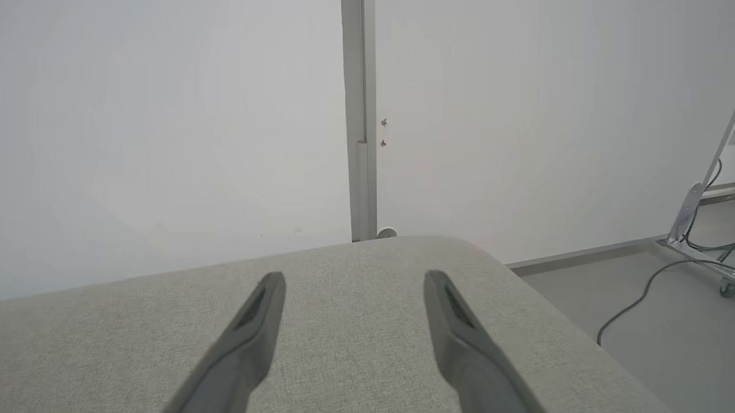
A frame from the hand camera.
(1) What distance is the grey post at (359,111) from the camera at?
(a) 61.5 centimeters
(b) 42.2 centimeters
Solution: a
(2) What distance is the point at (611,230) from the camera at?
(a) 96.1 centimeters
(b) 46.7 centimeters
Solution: a
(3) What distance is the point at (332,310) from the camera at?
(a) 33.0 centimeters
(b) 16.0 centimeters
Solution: a
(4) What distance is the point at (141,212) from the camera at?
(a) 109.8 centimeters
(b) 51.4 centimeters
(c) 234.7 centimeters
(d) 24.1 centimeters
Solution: b
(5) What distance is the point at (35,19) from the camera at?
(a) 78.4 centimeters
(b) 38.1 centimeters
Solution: b
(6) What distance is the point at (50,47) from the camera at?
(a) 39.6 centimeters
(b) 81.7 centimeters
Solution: a
